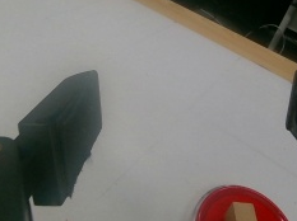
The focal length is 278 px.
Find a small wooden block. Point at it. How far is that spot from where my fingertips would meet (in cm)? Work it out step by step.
Where the fingertips would meet: at (194, 95), depth ≈ 11.2 cm
Small wooden block: at (241, 217), depth ≈ 18.1 cm
Ahead = object depth - fingertip depth = 18.1 - 11.2 = 6.9 cm
Right of the fingertips ≈ 3.6 cm
Down from the fingertips ≈ 8.5 cm
Distance = sqrt(ahead^2 + right^2 + down^2) = sqrt(6.9^2 + 3.6^2 + 8.5^2) = 11.5 cm
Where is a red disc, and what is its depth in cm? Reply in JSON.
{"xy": [216, 213], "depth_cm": 20.3}
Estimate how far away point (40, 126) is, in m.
0.063
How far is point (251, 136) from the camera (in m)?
0.292
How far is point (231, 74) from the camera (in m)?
0.370
